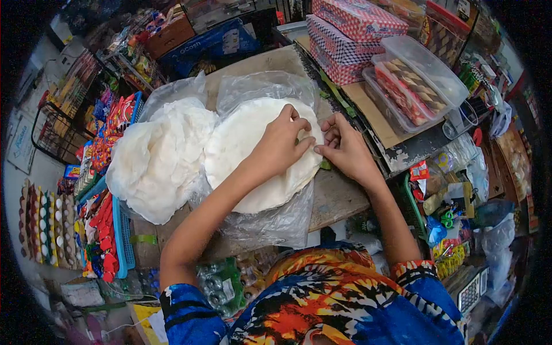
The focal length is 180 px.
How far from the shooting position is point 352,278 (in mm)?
211

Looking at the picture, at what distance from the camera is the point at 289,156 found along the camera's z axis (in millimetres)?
259

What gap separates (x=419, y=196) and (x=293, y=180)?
1.720 feet

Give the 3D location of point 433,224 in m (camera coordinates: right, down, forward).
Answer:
(0.507, 0.160, 0.381)

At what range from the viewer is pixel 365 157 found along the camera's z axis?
0.248 metres

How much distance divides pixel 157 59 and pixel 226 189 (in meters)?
1.719

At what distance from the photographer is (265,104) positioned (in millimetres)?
363

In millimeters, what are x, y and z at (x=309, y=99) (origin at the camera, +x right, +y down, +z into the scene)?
(70, -158, 341)

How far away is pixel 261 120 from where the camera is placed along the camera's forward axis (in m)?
0.356

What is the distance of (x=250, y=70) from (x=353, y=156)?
1.188 ft

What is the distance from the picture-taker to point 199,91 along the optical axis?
41.0 cm

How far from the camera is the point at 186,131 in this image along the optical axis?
0.349 m

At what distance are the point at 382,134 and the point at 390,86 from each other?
3.98 inches

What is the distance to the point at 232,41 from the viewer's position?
52.29 inches

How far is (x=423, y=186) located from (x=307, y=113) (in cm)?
51.8

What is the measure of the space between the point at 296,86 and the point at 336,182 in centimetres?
22.0

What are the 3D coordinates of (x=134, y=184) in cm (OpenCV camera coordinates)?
(-31.9, 2.1, 30.6)

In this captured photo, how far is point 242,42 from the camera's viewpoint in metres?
1.403
